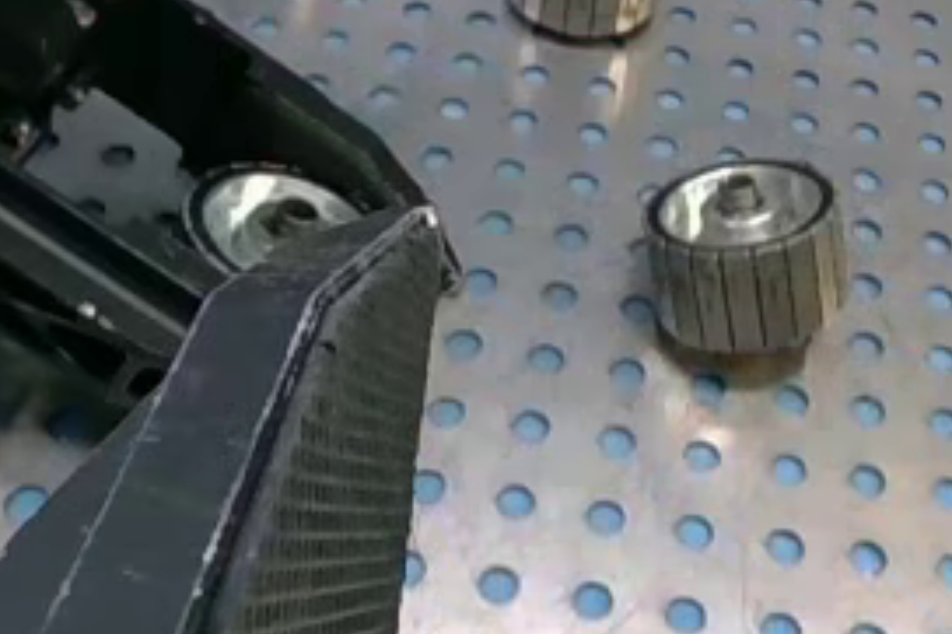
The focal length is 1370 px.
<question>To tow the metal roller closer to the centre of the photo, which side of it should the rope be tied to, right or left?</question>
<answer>left</answer>
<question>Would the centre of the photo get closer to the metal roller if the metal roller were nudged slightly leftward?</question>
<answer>yes</answer>
